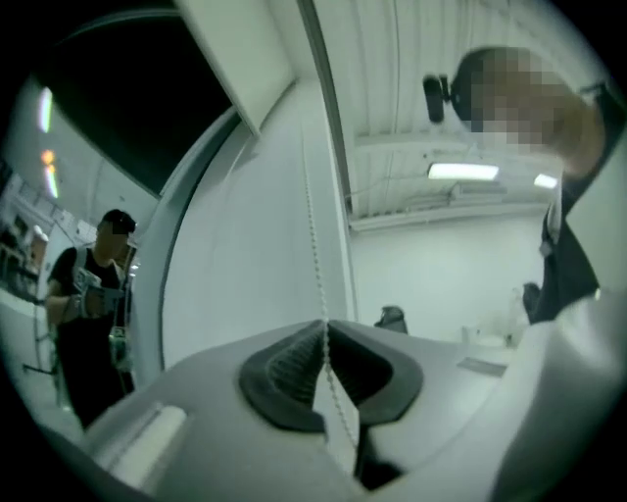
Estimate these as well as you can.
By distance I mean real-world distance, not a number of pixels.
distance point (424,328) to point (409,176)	2.26 m
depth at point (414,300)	1.98 m
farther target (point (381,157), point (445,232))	point (445,232)
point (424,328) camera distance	1.81 m
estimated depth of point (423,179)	1.73 m
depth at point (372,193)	2.06 m
